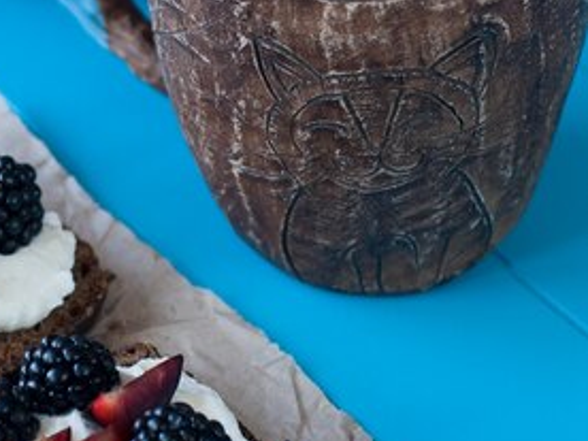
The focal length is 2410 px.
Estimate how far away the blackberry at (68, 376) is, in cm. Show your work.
Endpoints: (17, 376), (119, 376)
Real span ≈ 2.1 cm
Span in the image = 119 - 17 = 102 px
Depth = focal length × real span / span in the image = 2410 × 2.1 / 102 = 49.6 cm
